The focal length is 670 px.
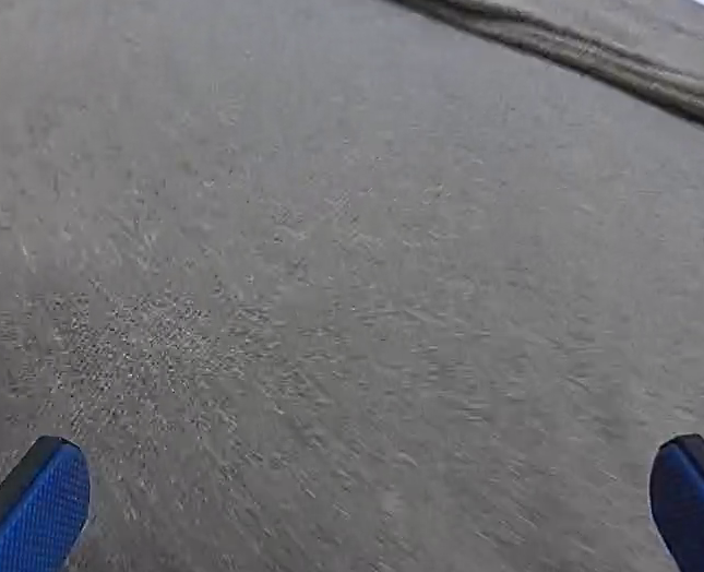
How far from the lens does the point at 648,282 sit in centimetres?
18.8

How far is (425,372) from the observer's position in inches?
6.28

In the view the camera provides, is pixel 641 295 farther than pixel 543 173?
No

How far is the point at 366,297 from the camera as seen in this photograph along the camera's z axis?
0.566 ft

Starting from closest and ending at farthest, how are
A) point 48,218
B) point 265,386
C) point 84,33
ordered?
point 265,386 < point 48,218 < point 84,33

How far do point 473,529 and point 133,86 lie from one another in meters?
0.183

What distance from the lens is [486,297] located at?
177mm

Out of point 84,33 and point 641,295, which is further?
point 84,33

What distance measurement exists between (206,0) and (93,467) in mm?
222

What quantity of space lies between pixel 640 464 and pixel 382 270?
0.275 feet

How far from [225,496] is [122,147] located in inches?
4.64

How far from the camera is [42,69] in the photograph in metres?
0.224

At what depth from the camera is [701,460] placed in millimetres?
92

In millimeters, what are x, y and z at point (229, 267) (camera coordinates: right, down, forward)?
(-32, -5, 174)

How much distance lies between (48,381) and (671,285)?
0.577 feet

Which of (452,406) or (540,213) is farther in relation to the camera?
(540,213)

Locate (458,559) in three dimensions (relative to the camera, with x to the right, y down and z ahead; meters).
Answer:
(0.022, 0.058, 0.132)

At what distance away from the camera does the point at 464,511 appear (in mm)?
139

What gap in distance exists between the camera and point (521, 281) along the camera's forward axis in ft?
0.600

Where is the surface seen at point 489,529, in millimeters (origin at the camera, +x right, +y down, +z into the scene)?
(29, 53, 136)

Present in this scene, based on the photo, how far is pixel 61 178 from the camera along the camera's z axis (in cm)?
18.8

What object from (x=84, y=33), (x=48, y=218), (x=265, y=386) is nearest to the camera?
(x=265, y=386)

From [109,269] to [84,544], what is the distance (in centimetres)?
7.3
